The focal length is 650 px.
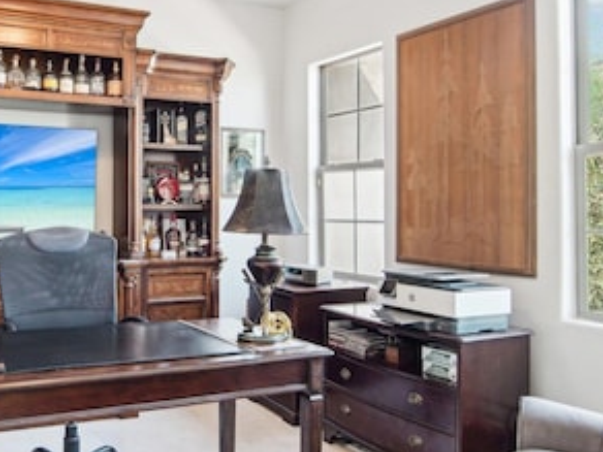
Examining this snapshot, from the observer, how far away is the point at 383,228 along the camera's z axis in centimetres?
435

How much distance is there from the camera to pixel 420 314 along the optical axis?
3.29 m

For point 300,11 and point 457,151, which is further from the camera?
point 300,11

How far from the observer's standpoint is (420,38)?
154 inches

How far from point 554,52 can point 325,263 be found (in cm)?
219

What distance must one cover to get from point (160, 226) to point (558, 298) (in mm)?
2443

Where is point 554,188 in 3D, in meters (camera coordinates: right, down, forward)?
(1.13, -0.18, 3.31)

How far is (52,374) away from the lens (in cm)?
185

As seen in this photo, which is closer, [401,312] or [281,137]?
[401,312]

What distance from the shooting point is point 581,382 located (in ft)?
10.5

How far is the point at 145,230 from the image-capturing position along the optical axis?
430 cm

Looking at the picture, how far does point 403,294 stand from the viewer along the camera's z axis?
334 cm

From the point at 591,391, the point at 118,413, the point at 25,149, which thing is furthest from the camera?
the point at 25,149

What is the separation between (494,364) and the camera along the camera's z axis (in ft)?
10.4

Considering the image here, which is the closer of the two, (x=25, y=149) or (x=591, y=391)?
(x=591, y=391)

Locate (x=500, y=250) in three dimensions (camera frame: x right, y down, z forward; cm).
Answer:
(96, 12, 352)

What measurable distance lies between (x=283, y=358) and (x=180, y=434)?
63.0 inches

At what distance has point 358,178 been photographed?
15.1 ft

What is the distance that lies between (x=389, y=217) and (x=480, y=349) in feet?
4.22

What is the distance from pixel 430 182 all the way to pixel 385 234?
0.54 meters

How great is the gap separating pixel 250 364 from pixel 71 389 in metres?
0.61

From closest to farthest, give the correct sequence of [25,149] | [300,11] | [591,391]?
[591,391]
[25,149]
[300,11]

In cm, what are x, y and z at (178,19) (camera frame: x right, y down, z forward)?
(-89, -149, 456)
